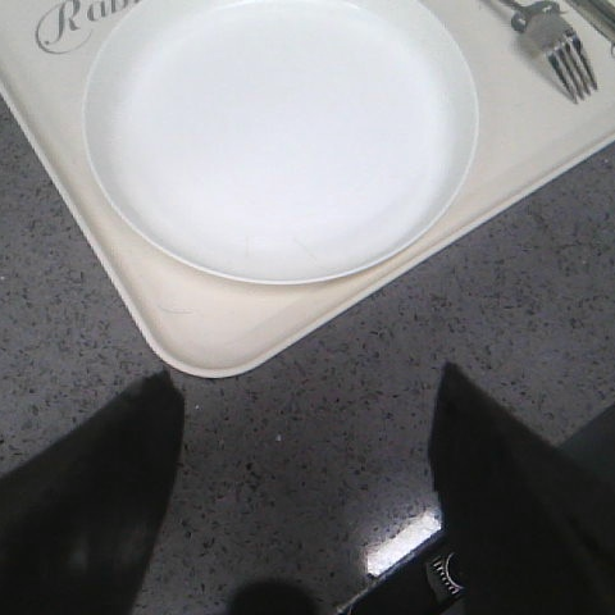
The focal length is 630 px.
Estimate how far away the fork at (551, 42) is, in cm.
34.6
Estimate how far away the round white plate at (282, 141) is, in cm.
29.4
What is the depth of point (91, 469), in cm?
8.5
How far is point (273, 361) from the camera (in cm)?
27.1
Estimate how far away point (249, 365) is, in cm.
26.5
